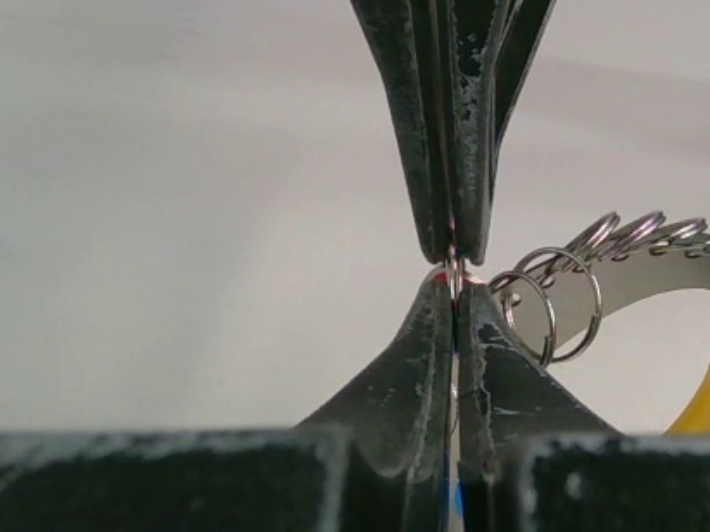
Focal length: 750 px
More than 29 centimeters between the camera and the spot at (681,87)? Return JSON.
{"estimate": true}
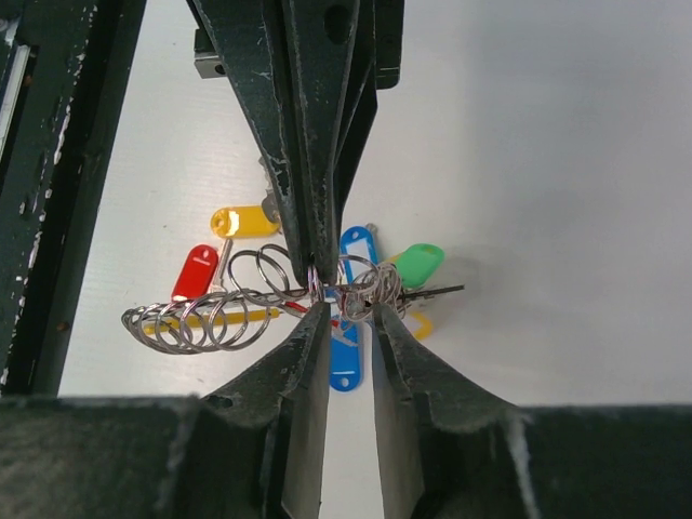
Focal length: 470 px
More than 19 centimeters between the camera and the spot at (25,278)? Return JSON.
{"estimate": true}
